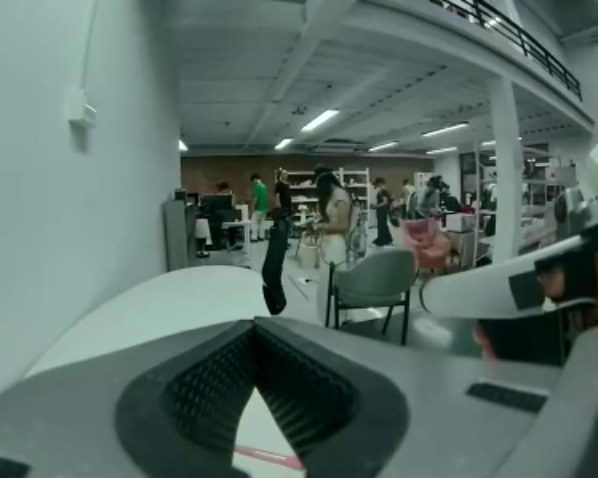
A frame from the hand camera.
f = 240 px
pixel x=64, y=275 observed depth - 42.4 centimeters
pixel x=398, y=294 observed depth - 147.7 centimeters
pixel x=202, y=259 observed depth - 215.6 centimeters
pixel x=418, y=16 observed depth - 157.4 centimeters
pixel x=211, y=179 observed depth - 415.0 centimeters
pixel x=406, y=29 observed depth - 157.3 centimeters
